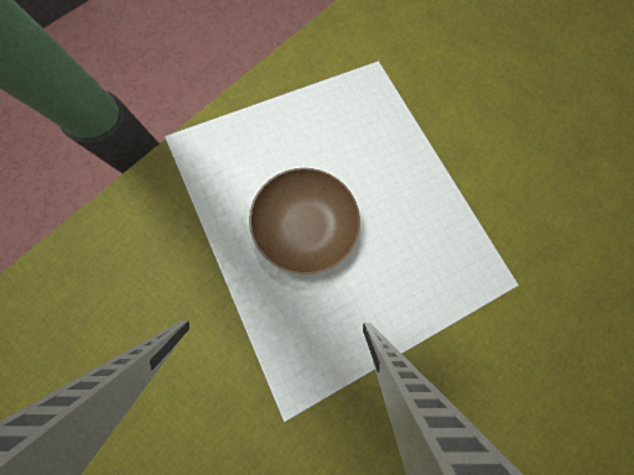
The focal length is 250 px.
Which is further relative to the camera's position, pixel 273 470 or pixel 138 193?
pixel 138 193

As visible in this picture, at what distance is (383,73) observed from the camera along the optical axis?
1.467ft

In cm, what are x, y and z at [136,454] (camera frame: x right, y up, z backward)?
(-21.4, -25.8, -29.8)

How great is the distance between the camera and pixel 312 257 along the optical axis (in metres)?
0.355

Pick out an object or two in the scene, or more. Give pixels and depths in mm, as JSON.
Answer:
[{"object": "bowl", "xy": [305, 220], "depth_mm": 373}]

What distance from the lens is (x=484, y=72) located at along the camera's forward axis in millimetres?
466

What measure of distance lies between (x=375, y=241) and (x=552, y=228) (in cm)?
29.5

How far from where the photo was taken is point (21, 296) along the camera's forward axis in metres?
0.326

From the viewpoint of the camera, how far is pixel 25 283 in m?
0.329

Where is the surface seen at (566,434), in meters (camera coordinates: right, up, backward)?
(0.337, -0.267, -0.339)

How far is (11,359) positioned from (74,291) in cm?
10.0

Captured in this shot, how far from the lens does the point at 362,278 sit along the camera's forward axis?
1.195 feet

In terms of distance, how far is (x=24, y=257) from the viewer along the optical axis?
336 mm

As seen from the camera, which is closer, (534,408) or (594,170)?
(534,408)

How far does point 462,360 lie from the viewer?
350mm

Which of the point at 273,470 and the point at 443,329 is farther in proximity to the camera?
the point at 443,329

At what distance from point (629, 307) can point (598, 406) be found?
15.9cm

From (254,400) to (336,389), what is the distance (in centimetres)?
10.6
